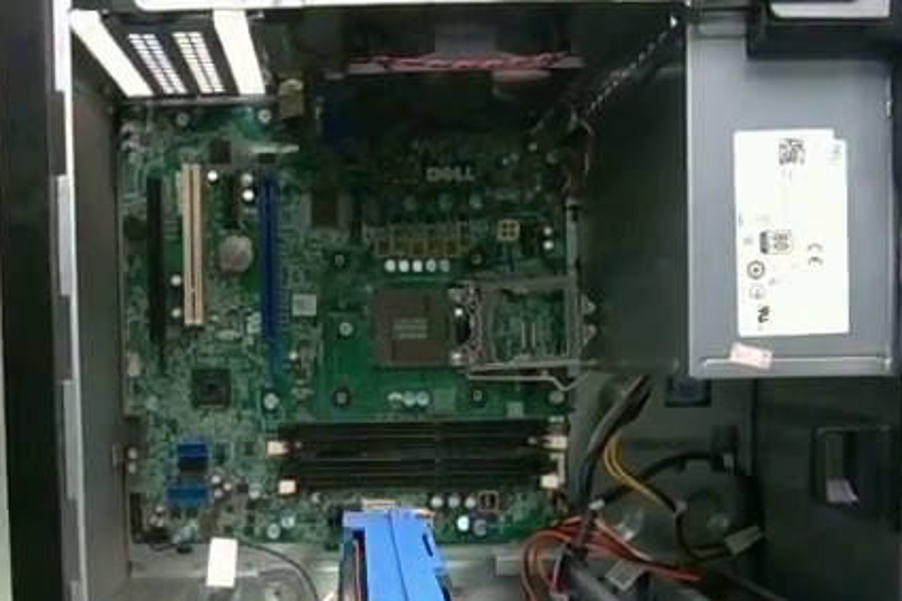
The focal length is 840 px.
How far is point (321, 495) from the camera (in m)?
0.464
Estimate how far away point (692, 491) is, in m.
0.473
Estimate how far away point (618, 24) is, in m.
0.324
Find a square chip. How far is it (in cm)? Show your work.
Location: (410, 319)
Endpoints: (410, 289), (410, 366)
Size in pixels = 366 − 289 = 77 px
Physical size ≈ 4.2 cm
Distance from the camera = focal length × physical size / size in pixels = 840 × 4.2 / 77 = 45.8 cm
